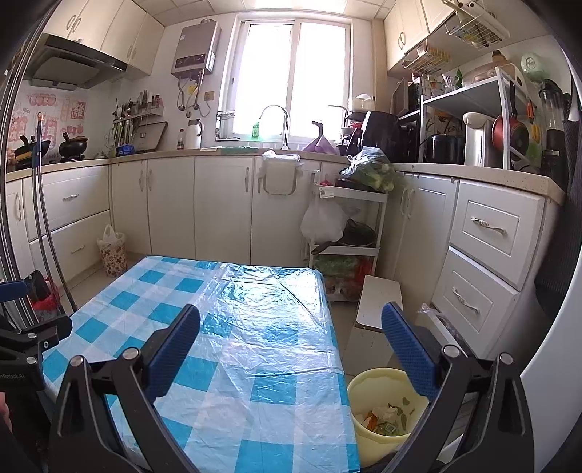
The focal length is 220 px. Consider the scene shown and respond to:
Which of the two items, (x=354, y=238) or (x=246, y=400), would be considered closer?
(x=246, y=400)

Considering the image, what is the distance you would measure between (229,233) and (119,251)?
773 mm

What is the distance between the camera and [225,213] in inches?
50.27

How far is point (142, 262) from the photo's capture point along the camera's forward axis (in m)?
0.523

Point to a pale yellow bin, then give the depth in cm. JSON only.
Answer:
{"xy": [382, 407], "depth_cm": 47.3}

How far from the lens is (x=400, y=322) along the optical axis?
0.295 feet

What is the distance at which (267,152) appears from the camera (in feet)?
3.554

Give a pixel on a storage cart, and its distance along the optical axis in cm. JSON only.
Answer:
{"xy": [350, 250], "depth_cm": 107.1}

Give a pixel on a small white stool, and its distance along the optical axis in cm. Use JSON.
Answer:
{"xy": [378, 302], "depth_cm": 76.3}

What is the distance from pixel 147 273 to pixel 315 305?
41.5 cm

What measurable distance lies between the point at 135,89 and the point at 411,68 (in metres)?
2.390

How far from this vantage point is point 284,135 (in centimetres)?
151.9

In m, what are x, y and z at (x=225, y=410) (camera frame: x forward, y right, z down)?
(0.201, -0.077, 0.195)

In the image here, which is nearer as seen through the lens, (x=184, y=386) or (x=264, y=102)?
(x=184, y=386)

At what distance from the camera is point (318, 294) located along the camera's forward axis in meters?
0.472

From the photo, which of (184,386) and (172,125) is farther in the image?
(172,125)

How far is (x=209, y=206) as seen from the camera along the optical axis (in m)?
1.266

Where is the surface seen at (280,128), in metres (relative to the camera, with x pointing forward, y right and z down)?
(1.635, -0.087, -0.925)

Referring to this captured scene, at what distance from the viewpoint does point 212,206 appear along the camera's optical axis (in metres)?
1.266

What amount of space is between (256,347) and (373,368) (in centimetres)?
58.2
